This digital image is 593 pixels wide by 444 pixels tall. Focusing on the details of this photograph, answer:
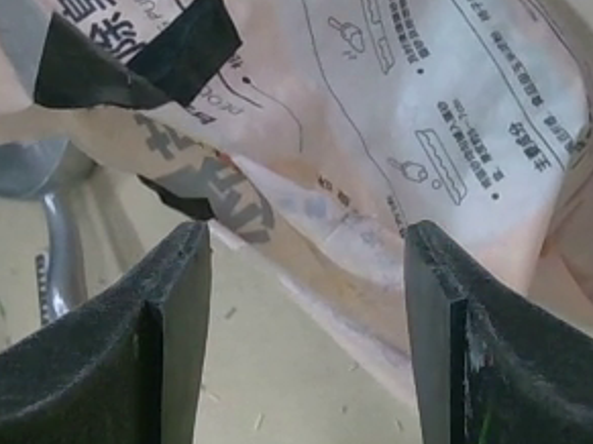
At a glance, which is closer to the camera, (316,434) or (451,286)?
(451,286)

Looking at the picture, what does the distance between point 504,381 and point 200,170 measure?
0.345 feet

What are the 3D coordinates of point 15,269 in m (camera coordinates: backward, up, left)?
(-0.485, -0.028, 0.168)

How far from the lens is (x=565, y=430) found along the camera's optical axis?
5.5 cm

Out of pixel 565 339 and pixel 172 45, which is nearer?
pixel 565 339

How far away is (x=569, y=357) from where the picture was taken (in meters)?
0.085

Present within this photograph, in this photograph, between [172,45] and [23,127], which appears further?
[172,45]

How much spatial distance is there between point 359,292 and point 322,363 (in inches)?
7.55

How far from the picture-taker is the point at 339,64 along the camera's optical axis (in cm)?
21.5

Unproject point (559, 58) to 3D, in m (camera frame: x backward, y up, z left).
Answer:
(-0.229, 0.048, -0.077)

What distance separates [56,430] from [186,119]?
113 mm

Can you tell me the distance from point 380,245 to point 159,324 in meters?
0.098

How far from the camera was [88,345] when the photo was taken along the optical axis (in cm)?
9.0

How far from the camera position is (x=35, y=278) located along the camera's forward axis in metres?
0.476

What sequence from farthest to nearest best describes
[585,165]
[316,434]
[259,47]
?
[316,434], [585,165], [259,47]

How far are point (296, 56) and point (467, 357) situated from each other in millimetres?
135

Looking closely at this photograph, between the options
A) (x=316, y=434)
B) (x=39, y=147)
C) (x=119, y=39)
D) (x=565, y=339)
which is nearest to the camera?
(x=565, y=339)

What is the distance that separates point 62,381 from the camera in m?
0.078

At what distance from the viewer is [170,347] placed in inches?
4.14

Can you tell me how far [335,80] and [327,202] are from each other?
0.146 ft

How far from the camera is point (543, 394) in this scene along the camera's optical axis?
0.231 feet

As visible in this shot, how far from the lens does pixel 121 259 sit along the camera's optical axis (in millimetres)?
441

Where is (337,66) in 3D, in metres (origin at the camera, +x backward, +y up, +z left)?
(-0.215, 0.042, -0.011)
